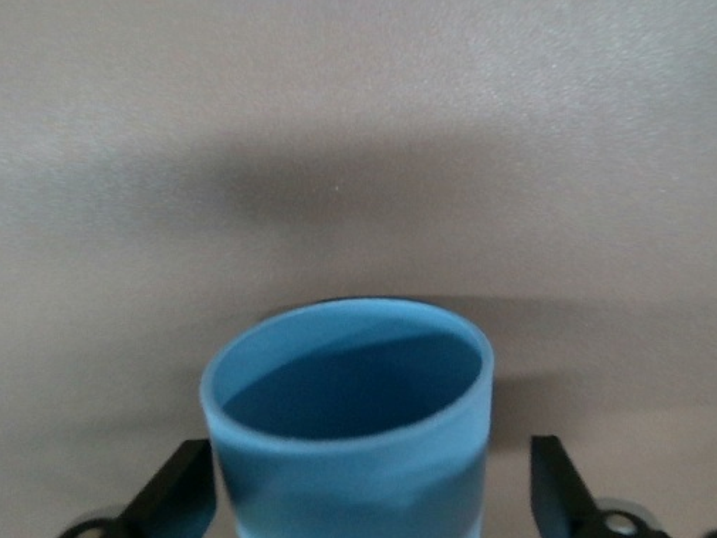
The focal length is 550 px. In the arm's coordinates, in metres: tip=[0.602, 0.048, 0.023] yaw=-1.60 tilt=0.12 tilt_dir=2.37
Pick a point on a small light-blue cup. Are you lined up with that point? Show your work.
Small light-blue cup: at (347, 408)
Where the gripper would land: (373, 450)
Error right in the picture ~ -0.011 m
Error up in the picture ~ 0.006 m
Picture right, in the arm's axes = (cos(yaw), sin(yaw)) = (cos(-1.60), sin(-1.60)) = (-0.029, -1.000)
Picture up, in the arm's axes = (-sin(yaw), cos(yaw)) = (1.000, -0.029)
Move = error right * picture right + error up * picture up = -0.011 * (-0.029, -1.000) + 0.006 * (1.000, -0.029) = (0.006, 0.011) m
New position = tip + move = (0.602, 0.048) + (0.006, 0.011) = (0.608, 0.059) m
Distance to move = sqrt(0.006**2 + 0.011**2) = 0.013 m
Lined up (within 0.02 m)? 0.013 < 0.02, so yes
